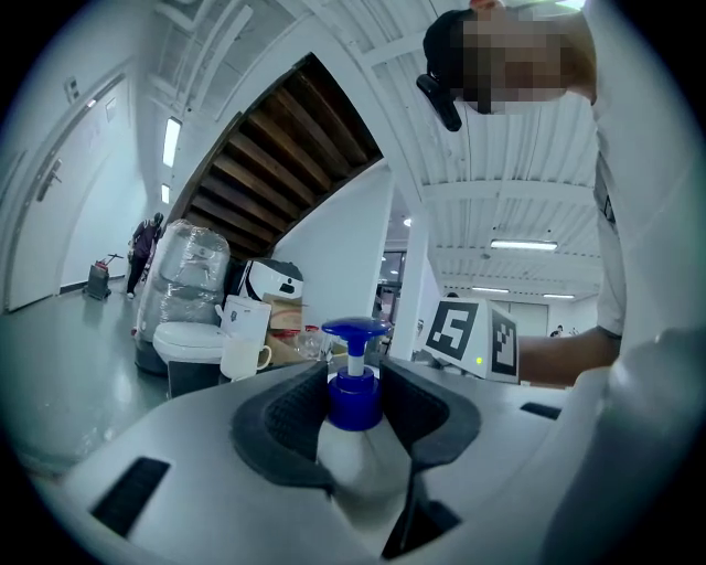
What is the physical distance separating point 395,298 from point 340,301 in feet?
21.075

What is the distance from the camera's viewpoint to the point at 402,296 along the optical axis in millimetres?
2082

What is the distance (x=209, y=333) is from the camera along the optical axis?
0.758 metres

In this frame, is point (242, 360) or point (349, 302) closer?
point (242, 360)

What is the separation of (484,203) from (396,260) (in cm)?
357.0

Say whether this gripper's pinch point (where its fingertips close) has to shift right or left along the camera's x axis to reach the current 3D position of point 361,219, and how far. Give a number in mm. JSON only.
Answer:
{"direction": "right", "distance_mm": 73}

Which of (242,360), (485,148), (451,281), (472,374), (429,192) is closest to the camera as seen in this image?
(472,374)

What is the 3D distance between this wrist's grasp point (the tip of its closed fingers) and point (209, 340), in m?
1.019

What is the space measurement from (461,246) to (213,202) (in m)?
4.339

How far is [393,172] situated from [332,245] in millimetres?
1075

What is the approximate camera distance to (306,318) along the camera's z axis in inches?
64.00

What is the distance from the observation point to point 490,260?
3360 millimetres

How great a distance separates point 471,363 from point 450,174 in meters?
2.374

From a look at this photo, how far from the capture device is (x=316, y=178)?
1628 millimetres

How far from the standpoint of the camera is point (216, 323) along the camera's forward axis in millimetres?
1046

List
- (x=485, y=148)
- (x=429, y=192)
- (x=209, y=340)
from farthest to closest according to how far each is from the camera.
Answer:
(x=429, y=192), (x=485, y=148), (x=209, y=340)

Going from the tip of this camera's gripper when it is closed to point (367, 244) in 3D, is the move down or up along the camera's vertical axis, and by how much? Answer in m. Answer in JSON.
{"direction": "up", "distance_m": 0.406}

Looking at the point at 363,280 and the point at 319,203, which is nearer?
the point at 363,280

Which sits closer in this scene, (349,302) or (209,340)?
(209,340)

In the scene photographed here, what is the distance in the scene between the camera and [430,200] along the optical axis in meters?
2.020

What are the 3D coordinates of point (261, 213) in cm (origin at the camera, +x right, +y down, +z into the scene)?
(-111.3, -83.8, 179.9)

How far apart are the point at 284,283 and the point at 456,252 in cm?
363.0

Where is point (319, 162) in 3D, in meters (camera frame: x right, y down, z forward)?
(-0.370, -1.302, 1.568)

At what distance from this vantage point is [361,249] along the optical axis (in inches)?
60.71

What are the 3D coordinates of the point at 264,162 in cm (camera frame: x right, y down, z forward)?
(-87.3, -117.3, 131.1)

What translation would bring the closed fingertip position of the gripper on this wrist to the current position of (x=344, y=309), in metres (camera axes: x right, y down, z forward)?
(-0.084, 0.188, 1.339)

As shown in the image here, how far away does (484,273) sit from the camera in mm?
4104
